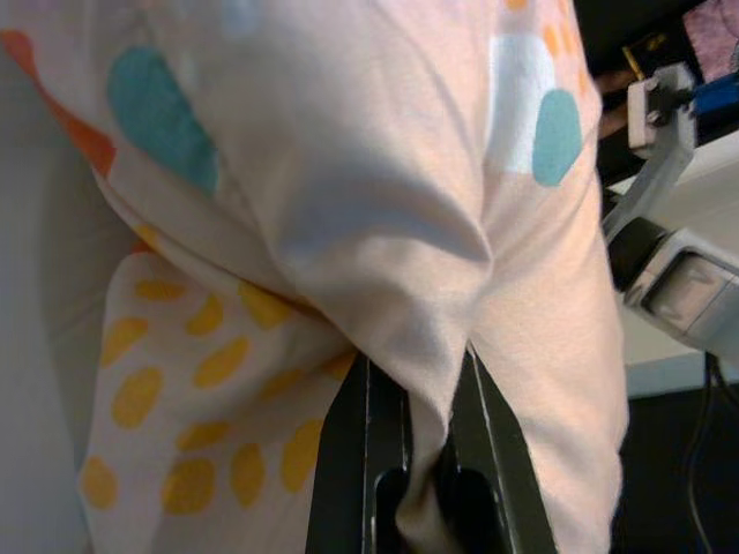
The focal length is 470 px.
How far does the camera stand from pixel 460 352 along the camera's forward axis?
2.88 inches

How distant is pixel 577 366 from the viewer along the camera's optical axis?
11.7 cm

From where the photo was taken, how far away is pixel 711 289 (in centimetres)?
24.5

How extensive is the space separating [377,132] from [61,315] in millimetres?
143

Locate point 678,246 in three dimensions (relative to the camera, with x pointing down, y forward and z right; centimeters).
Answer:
(-1.7, 24.9, 16.2)

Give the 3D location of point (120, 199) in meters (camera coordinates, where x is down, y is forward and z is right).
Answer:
(-0.018, 0.105, -0.056)

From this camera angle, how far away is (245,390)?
10.1 centimetres

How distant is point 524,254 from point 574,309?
2.6cm

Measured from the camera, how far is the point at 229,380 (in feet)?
0.339

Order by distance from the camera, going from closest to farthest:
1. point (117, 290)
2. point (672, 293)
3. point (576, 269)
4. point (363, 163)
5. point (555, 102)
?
point (363, 163), point (555, 102), point (576, 269), point (117, 290), point (672, 293)

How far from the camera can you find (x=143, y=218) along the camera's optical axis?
102mm

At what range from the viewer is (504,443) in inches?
2.74

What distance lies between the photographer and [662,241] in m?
0.253

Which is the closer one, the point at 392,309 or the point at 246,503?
the point at 392,309

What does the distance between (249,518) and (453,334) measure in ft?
0.213

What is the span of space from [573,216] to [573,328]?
2.8cm

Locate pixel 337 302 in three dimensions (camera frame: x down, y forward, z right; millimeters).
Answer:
(4, 73, -5)

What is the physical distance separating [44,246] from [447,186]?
15.3cm

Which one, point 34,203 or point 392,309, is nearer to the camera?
point 392,309

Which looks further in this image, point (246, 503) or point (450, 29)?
point (246, 503)

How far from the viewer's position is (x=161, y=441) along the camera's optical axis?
11.0cm

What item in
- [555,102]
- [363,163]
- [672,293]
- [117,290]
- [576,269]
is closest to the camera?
[363,163]

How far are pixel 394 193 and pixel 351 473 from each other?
0.040 meters
